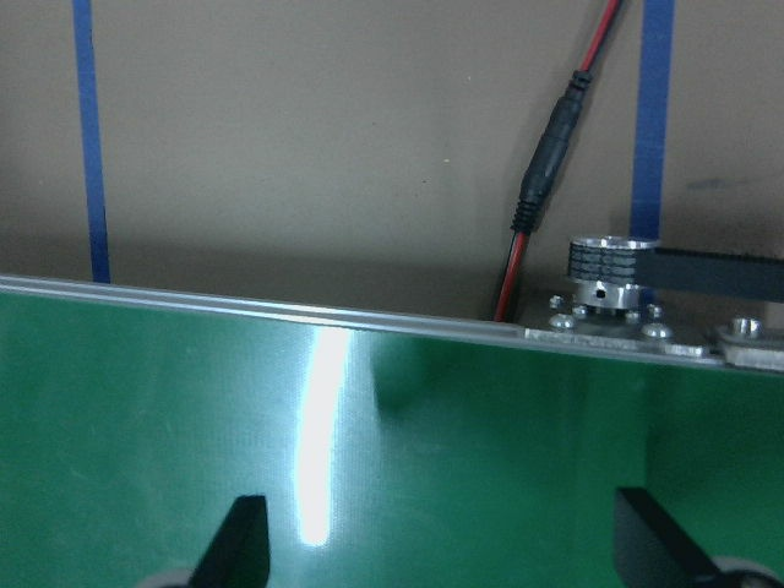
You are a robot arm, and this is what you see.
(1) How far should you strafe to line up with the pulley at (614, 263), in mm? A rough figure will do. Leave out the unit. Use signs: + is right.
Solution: 53
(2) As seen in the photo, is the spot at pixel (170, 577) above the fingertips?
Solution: no
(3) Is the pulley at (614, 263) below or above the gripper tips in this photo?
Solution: above
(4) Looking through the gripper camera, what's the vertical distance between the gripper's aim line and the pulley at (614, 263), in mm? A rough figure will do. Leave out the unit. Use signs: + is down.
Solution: -67
